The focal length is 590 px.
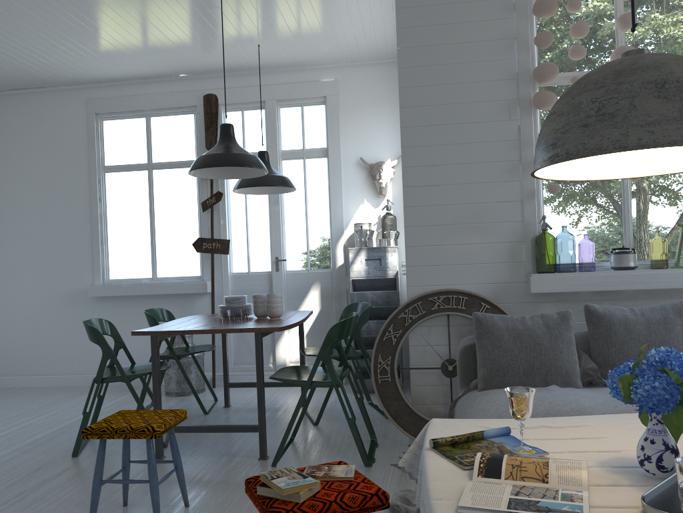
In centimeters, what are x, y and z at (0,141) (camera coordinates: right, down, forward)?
(-425, -157, 736)

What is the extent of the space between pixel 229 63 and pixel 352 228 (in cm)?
233

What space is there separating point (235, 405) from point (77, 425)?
143cm

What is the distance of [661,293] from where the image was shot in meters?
4.19

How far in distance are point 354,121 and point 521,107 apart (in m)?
2.82

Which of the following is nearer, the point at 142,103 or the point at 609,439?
the point at 609,439

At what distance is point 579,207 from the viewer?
4323 millimetres

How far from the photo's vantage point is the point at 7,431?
17.1 ft

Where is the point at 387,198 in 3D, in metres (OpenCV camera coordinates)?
(0.53, -0.79, 6.77)

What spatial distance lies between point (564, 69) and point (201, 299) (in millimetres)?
4655

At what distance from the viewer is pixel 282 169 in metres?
6.98

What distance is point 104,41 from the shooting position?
5.90 m

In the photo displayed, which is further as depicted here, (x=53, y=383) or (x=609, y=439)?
(x=53, y=383)

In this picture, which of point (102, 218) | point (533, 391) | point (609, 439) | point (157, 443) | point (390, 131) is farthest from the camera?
point (102, 218)

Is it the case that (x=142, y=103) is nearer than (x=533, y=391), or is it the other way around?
(x=533, y=391)

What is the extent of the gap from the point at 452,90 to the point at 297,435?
2.91 meters

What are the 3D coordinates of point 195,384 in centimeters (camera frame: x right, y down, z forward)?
(-159, 127, 644)

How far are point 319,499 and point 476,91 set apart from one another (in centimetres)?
332

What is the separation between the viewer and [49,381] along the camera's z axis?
23.9ft

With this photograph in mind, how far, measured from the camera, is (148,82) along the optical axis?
712cm

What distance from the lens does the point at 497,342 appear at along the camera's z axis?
3722 mm

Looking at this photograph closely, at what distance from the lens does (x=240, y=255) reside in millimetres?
7052

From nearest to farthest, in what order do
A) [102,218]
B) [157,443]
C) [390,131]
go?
[157,443]
[390,131]
[102,218]
